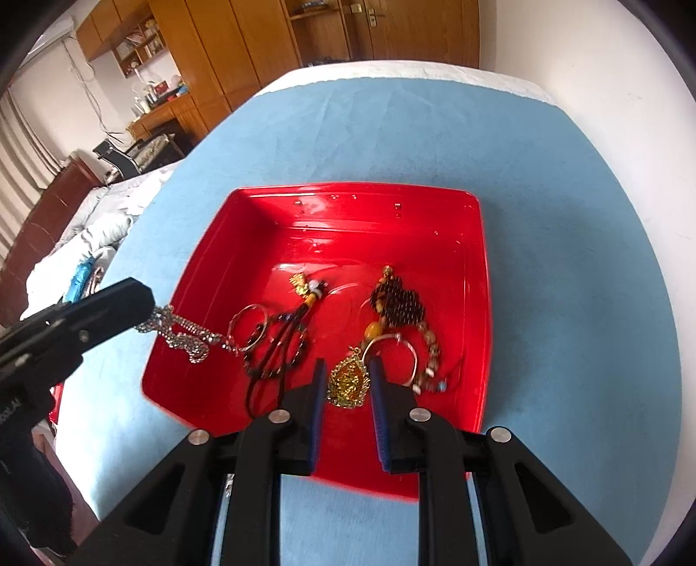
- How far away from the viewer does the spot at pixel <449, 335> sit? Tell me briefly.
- Estimated at 0.212 m.
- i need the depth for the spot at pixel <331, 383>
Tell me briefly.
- Estimated at 0.120 m.
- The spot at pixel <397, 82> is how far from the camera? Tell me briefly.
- Around 0.520 m.
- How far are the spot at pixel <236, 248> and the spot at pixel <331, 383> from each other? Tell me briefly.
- That's roughly 0.210 m.
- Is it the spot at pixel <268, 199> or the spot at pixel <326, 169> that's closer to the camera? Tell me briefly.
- It's the spot at pixel <268, 199>.
